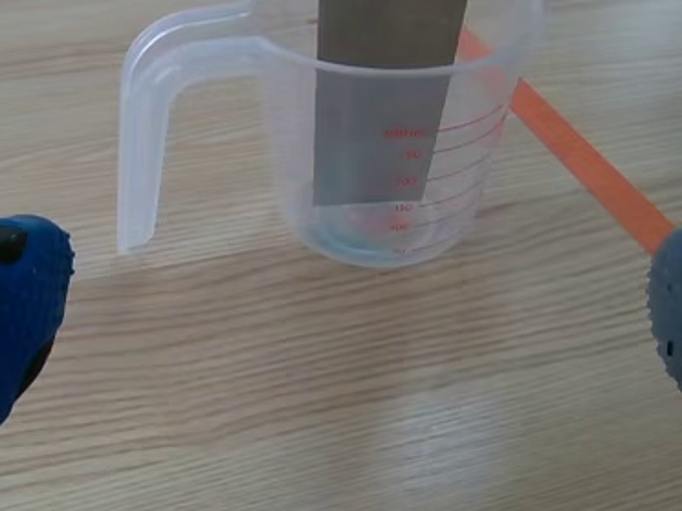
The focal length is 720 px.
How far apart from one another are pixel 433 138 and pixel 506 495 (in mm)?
103

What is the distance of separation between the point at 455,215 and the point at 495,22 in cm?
6.7

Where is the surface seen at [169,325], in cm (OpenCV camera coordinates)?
(-5.7, 2.3, 23.8)

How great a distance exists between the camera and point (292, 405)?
0.22 meters

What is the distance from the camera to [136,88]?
0.22 m

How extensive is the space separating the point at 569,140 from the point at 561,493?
0.18 meters

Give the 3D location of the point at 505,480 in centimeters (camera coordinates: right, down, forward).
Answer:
(4.5, 6.2, 20.2)

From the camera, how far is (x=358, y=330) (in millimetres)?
241

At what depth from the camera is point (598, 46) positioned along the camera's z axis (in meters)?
0.40

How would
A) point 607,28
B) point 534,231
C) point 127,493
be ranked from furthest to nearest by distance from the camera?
point 607,28
point 534,231
point 127,493

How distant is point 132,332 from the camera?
235 mm

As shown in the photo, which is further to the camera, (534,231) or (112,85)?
(112,85)

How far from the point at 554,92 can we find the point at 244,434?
24.3 cm

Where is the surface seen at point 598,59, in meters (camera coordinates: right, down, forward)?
(0.136, -0.104, 0.391)

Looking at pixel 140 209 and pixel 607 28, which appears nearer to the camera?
pixel 140 209

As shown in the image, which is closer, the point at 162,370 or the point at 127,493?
the point at 127,493

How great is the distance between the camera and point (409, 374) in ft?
0.75

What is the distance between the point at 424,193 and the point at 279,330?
0.07 meters

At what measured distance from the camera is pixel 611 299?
25.7 cm

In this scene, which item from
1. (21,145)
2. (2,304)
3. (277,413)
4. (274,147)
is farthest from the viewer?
(21,145)

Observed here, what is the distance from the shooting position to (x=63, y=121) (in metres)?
0.33

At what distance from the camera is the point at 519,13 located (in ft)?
0.78
